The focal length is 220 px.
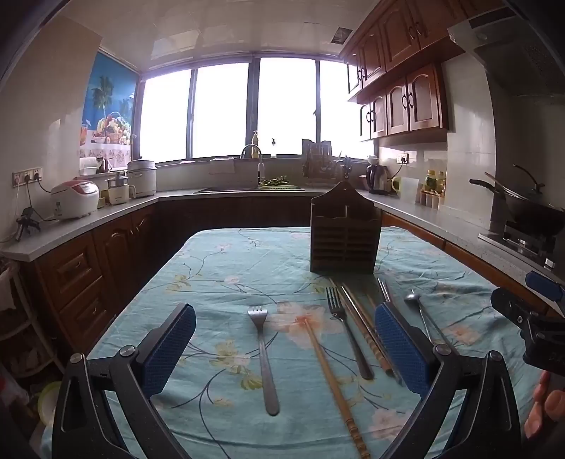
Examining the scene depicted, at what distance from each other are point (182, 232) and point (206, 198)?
0.870ft

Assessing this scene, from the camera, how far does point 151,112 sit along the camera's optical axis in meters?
1.747

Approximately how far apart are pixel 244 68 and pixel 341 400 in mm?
2407

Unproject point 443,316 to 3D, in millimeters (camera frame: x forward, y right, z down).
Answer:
(214, 195, 94)

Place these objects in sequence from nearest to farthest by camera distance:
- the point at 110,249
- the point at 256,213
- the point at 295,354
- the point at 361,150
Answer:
the point at 295,354 < the point at 110,249 < the point at 256,213 < the point at 361,150

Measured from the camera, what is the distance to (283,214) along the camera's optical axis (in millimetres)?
1357

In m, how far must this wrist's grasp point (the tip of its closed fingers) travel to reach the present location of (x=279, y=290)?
0.172

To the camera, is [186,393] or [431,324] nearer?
[186,393]

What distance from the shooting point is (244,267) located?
0.368 metres

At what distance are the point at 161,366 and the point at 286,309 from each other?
0.203m

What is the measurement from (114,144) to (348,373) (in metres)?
2.285

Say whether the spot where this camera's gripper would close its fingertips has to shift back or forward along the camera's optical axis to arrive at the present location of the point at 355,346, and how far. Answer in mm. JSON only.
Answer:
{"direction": "forward", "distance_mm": 61}

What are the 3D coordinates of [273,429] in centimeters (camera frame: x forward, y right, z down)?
(11.1, -0.8, 12.8)

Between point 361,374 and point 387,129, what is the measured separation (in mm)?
1759

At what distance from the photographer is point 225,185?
1.818 metres

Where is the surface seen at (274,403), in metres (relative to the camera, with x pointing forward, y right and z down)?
(0.134, -0.008, 0.121)

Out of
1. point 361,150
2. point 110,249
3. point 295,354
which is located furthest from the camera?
point 361,150

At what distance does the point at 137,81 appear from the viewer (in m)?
1.526

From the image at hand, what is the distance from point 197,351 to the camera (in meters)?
0.181

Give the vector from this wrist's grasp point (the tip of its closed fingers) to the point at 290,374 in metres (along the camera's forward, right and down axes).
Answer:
(0.033, 0.004, 0.077)

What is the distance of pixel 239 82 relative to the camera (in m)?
1.729

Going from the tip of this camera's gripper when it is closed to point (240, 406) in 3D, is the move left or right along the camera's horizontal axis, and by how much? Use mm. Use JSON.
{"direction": "left", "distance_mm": 33}

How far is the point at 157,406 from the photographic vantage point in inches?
4.43

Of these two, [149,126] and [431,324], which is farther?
[149,126]

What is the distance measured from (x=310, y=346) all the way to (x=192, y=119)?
7.590ft

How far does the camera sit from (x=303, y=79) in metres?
1.667

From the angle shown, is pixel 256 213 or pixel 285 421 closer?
pixel 285 421
